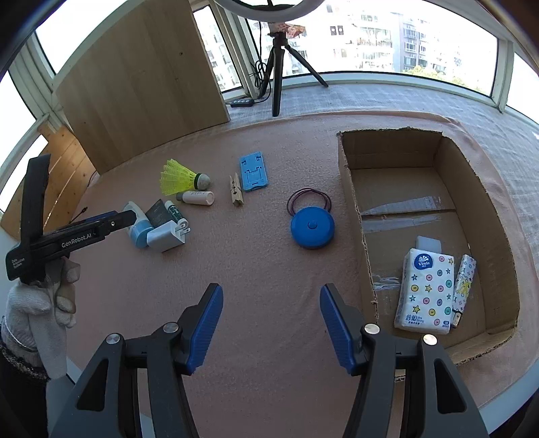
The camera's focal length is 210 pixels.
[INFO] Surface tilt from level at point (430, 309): 2 degrees
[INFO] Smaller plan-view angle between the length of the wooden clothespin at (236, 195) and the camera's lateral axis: 80 degrees
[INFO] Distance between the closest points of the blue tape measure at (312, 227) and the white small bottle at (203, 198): 120 millimeters
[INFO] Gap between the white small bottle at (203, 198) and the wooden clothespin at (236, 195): 30 millimeters
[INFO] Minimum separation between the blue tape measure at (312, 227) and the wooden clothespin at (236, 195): 70 millimeters
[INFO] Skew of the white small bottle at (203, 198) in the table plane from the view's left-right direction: 15 degrees
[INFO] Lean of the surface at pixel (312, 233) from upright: 84 degrees
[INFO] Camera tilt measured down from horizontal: 54 degrees
